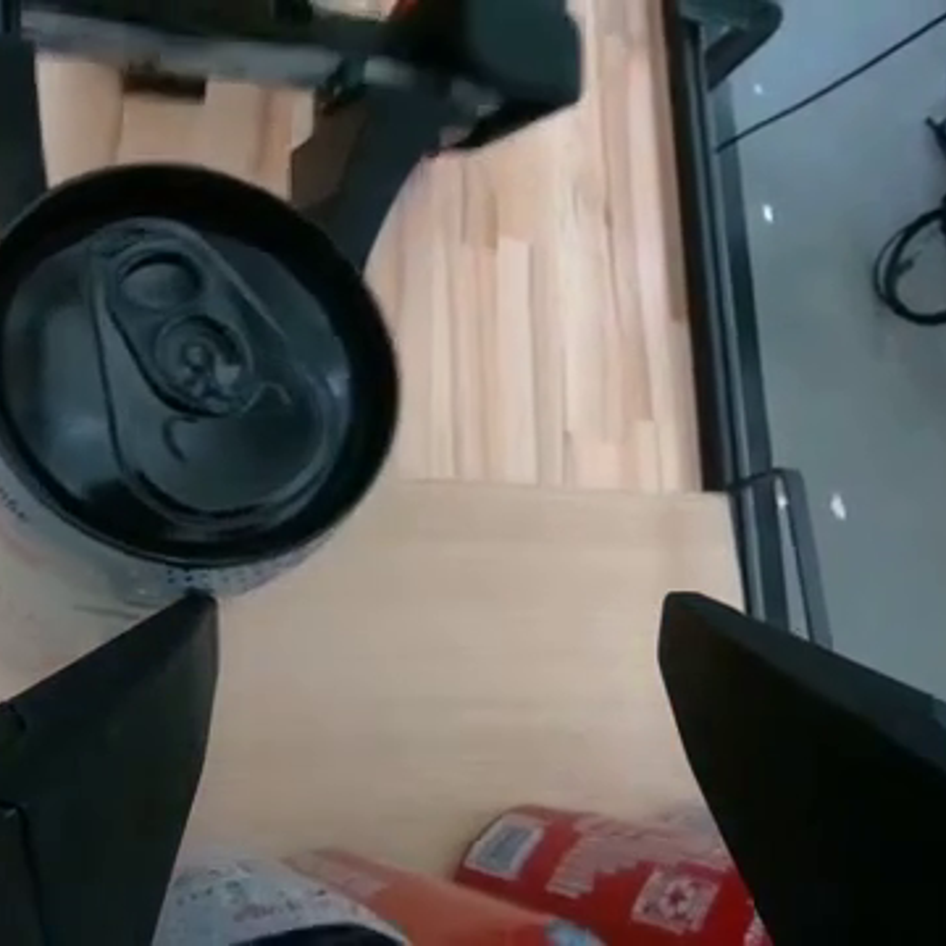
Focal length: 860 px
### In the wrist camera, up or down from the end effector centerline, how far is the red can at (642, 881)?
(1) down 105 mm
(2) up 105 mm
1

### What is the remaining forward travel for the fingers to reach the red can at (642, 881)?
(1) 6 mm
(2) 13 mm
(3) 60 mm
(4) 28 mm
3

### Estimate how far the red can at (642, 881) sits to the left or right of the gripper tips.
(1) right 54 mm
(2) left 54 mm
1

